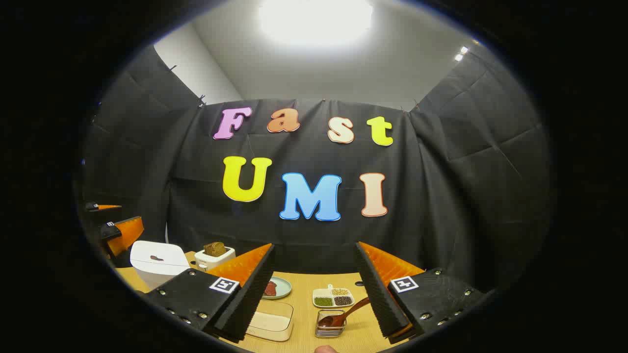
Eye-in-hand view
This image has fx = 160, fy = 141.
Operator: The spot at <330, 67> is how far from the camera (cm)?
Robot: 159.0
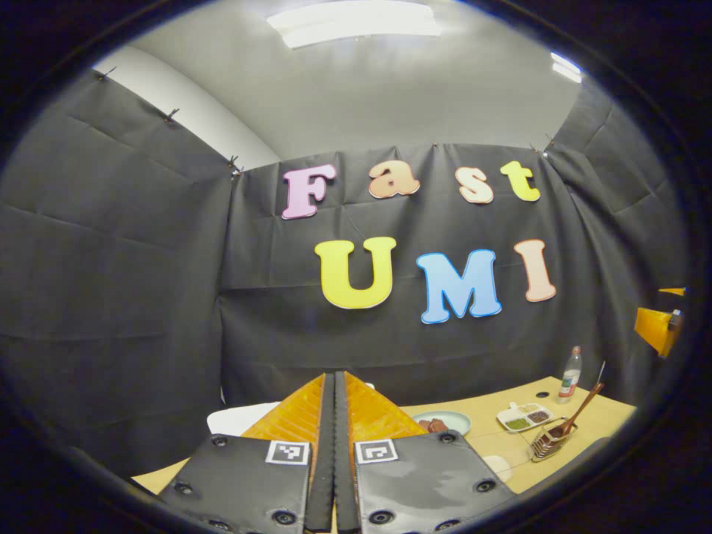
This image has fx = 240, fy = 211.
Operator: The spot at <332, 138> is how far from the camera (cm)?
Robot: 249.7
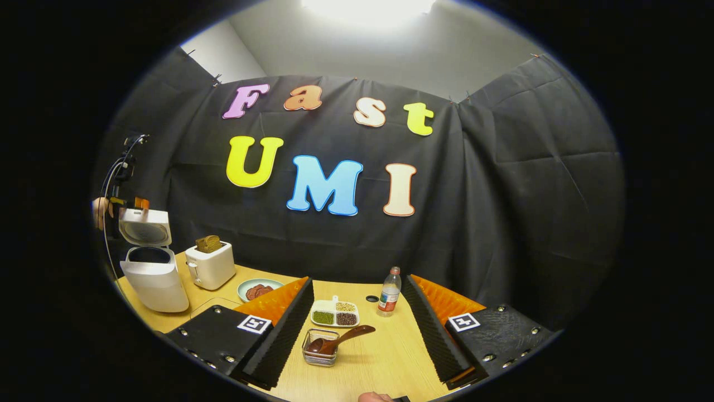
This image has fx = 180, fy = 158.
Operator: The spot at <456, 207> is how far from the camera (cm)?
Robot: 83.1
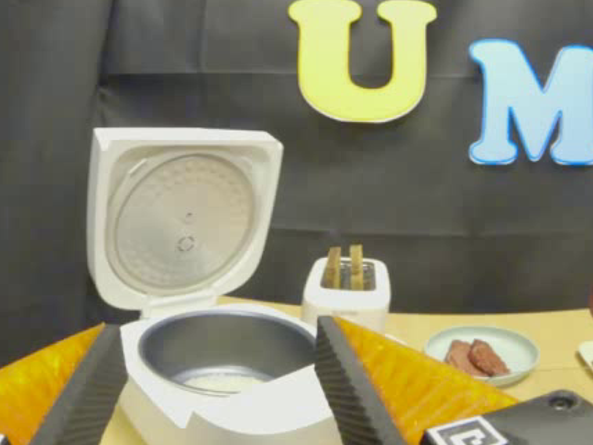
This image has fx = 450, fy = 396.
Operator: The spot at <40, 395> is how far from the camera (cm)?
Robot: 9.8
